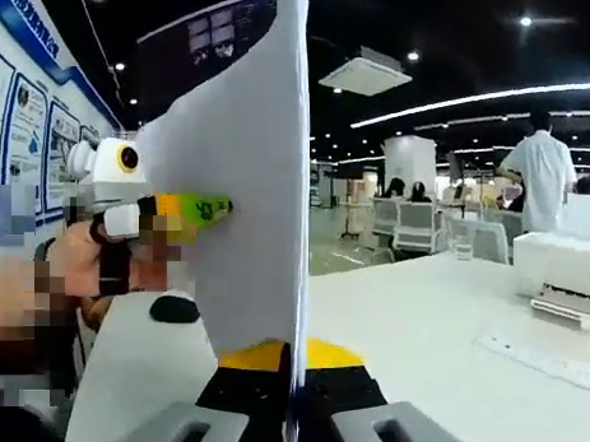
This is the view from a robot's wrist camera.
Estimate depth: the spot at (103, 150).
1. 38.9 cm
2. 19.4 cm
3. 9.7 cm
2
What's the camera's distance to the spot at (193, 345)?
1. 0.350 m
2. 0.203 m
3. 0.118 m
1
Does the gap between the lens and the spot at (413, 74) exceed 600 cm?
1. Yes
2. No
2
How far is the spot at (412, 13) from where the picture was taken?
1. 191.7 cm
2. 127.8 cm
1
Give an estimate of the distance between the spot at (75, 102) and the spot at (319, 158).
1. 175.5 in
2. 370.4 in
1
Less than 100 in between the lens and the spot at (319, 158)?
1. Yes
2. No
2
